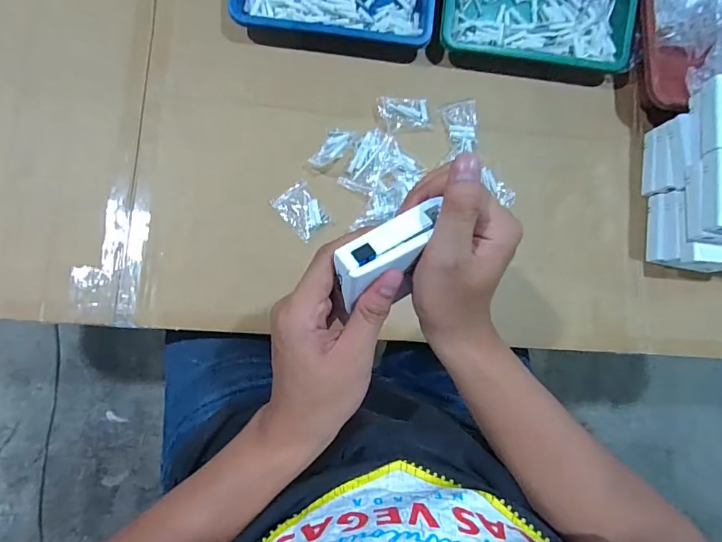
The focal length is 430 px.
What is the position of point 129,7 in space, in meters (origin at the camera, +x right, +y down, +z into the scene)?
(-0.274, -0.311, 0.514)

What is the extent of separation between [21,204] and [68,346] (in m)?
0.798

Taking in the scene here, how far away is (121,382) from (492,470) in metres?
1.084

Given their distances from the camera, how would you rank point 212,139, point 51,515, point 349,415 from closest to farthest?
point 349,415 → point 212,139 → point 51,515

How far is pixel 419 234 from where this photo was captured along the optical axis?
0.889ft

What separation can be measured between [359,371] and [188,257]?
0.294 metres

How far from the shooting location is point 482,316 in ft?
0.939

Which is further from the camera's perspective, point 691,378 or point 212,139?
point 691,378

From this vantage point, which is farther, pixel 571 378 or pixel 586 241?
pixel 571 378

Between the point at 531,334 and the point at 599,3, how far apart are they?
42.0 centimetres

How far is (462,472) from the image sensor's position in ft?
1.093

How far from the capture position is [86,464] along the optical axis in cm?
109.5

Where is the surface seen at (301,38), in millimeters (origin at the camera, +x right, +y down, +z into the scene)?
(-74, -290, 541)

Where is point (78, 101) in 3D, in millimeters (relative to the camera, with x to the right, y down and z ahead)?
(-322, -193, 495)

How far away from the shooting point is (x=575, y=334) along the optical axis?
0.511 meters

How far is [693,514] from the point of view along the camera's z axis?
49.91 inches

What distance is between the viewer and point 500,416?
31.3 centimetres

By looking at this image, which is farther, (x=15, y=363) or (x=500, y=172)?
(x=15, y=363)

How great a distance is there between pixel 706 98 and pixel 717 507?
135.6 cm

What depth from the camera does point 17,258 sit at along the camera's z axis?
0.480m

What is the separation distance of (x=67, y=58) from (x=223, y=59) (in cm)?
17.2

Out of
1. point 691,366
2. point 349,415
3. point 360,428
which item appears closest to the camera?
point 349,415

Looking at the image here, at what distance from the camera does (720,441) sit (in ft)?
4.058
